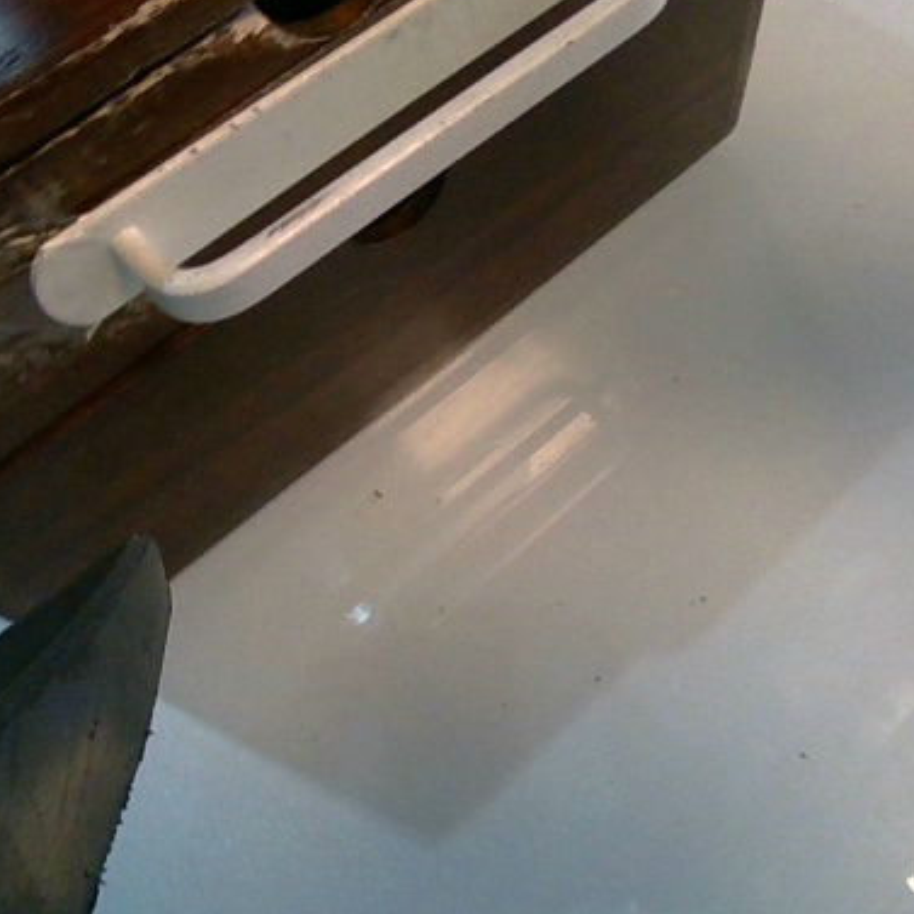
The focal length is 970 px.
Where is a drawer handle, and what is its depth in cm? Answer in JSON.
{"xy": [124, 250], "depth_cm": 21.4}
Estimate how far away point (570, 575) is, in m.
0.347
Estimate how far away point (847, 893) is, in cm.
28.8
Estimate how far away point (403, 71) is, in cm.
24.8
